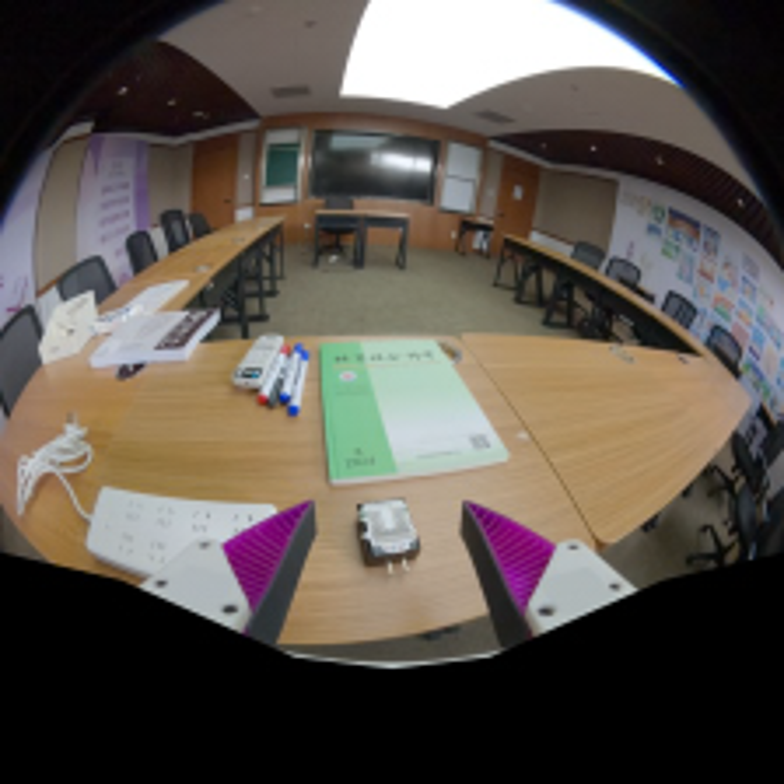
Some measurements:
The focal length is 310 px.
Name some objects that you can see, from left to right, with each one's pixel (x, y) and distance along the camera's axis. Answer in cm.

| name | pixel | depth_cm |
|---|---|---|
| black office chair | [173, 225] | 179.5 |
| black office chair | [197, 222] | 237.5 |
| wooden door | [215, 162] | 353.8 |
| white remote control | [250, 372] | 39.8 |
| large black screen | [344, 162] | 417.6 |
| green book | [393, 407] | 39.5 |
| wooden door | [519, 180] | 497.7 |
| black office chair | [586, 253] | 344.3 |
| black office chair | [600, 320] | 242.0 |

